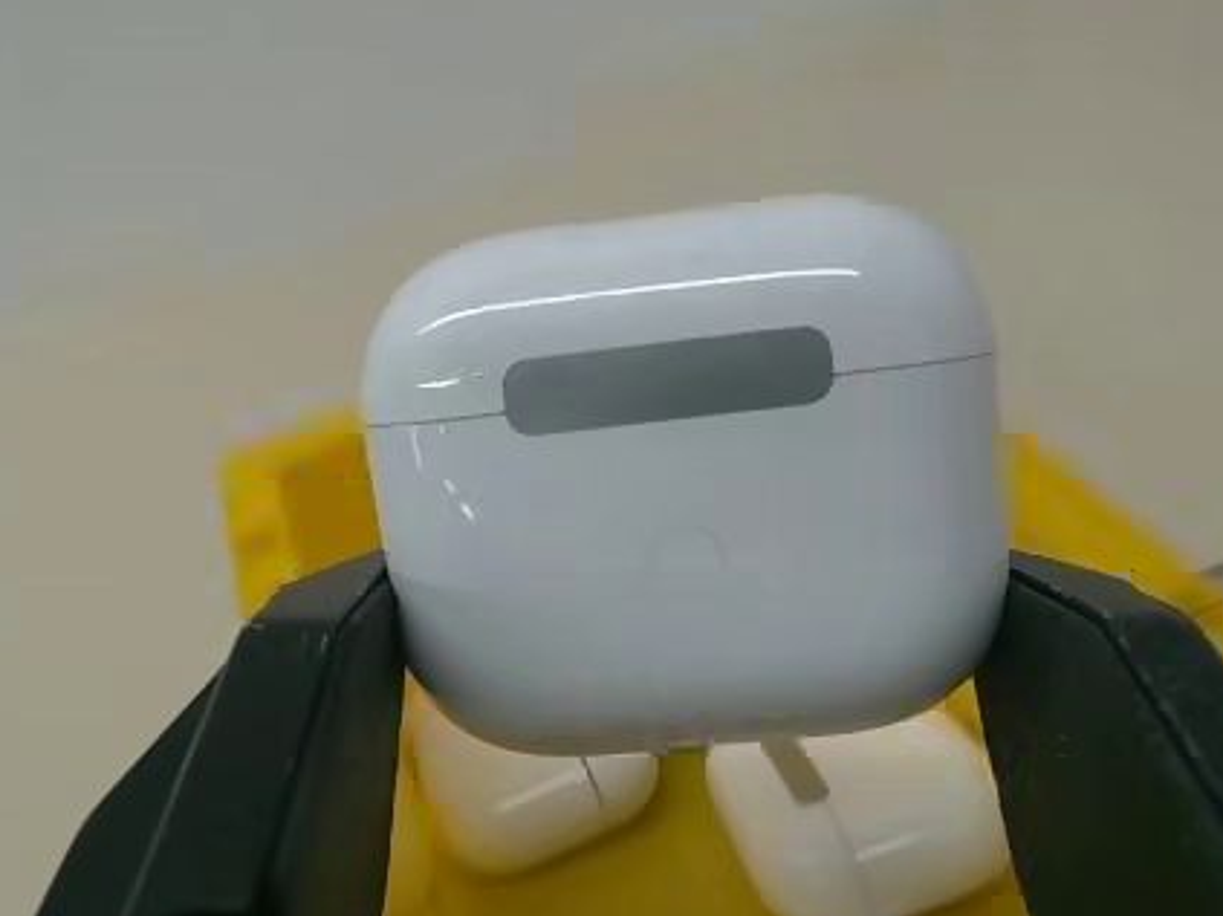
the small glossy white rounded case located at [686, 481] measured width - 0.048 m.
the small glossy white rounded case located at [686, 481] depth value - 0.087 m.
